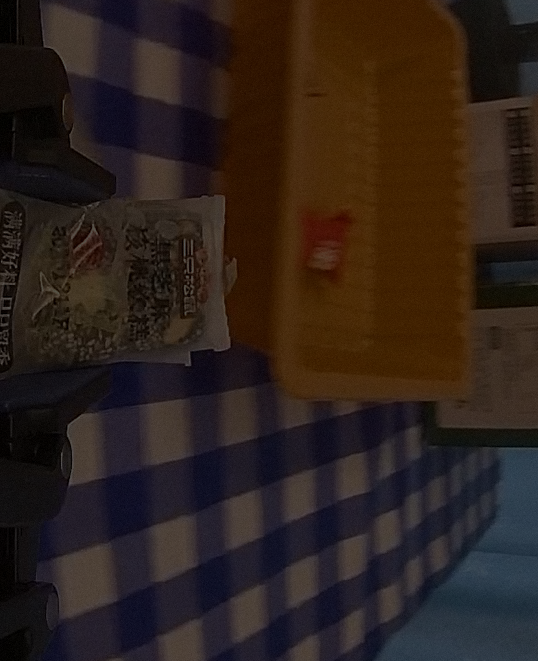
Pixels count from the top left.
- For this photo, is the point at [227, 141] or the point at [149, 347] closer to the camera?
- The point at [149, 347].
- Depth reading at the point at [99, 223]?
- 13.6 cm.
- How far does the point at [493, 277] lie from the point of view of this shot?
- 69.4 cm.
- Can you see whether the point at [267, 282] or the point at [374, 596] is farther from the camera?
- The point at [374, 596].
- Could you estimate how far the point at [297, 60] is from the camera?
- 29.2 cm.
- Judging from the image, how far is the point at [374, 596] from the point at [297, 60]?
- 36.7 cm.
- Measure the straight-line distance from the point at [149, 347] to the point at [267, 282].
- 16.3 cm.
